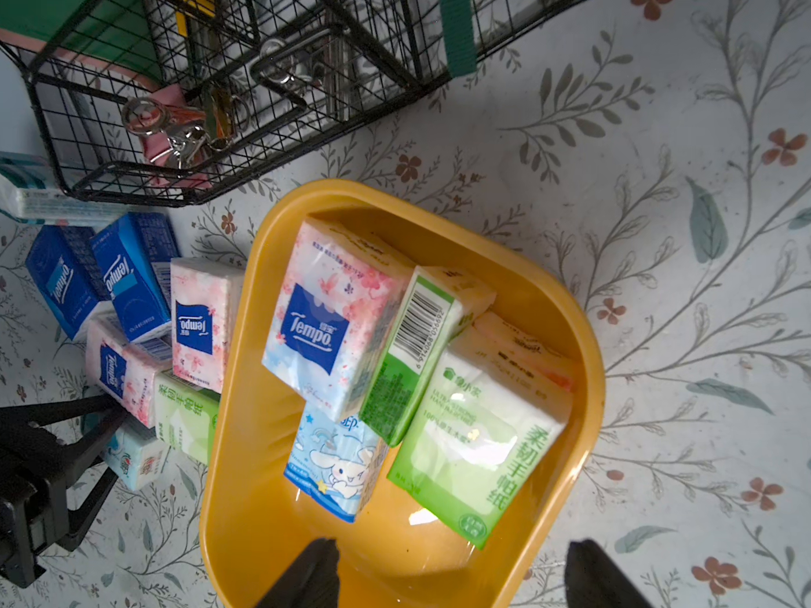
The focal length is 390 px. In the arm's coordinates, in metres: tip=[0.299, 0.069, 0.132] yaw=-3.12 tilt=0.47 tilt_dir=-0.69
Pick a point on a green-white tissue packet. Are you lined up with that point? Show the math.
Green-white tissue packet: pixel (490, 418)
Going straight down, the gripper lands at: (515, 450)
Error right in the image ≈ -0.010 m
Error up in the image ≈ 0.011 m
Image right, in the arm's axes = (cos(yaw), sin(yaw)) = (cos(-3.12), sin(-3.12)) = (-1.000, -0.022)
Image up, in the arm's axes = (-sin(yaw), cos(yaw)) = (0.022, -1.000)
Move = error right × image right + error up × image up = -0.010 × (-1.000, -0.022) + 0.011 × (0.022, -1.000) = (0.010, -0.011) m
New position = tip + move = (0.299, 0.069) + (0.010, -0.011) = (0.309, 0.058) m
Length of the move = √(0.010² + (-0.011)²) = 0.015 m
Lined up (within 0.02 m)? 0.015 < 0.02, so yes
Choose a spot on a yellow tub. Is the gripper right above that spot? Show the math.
Yellow tub: pixel (424, 596)
Going straight down, the gripper lands at: (515, 450)
Error right in the image ≈ -0.070 m
Error up in the image ≈ -0.136 m
Image right, in the arm's axes = (cos(yaw), sin(yaw)) = (cos(-3.12), sin(-3.12)) = (-1.000, -0.022)
Image up, in the arm's axes = (-sin(yaw), cos(yaw)) = (0.022, -1.000)
Move = error right × image right + error up × image up = -0.070 × (-1.000, -0.022) + (-0.136) × (0.022, -1.000) = (0.067, 0.138) m
New position = tip + move = (0.299, 0.069) + (0.067, 0.138) = (0.366, 0.207) m
Length of the move = √(0.067² + 0.138²) = 0.153 m
Lined up (within 0.02 m)? 0.153 ≥ 0.02, so no
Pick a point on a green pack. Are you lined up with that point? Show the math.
Green pack: pixel (448, 297)
Going straight down, the gripper lands at: (515, 450)
Error right in the image ≈ -0.031 m
Error up in the image ≈ 0.054 m
Image right, in the arm's axes = (cos(yaw), sin(yaw)) = (cos(-3.12), sin(-3.12)) = (-1.000, -0.022)
Image up, in the arm's axes = (-sin(yaw), cos(yaw)) = (0.022, -1.000)
Move = error right × image right + error up × image up = -0.031 × (-1.000, -0.022) + 0.054 × (0.022, -1.000) = (0.032, -0.053) m
New position = tip + move = (0.299, 0.069) + (0.032, -0.053) = (0.331, 0.016) m
Length of the move = √(0.032² + (-0.053)²) = 0.062 m
Lined up (within 0.02 m)? 0.062 ≥ 0.02, so no
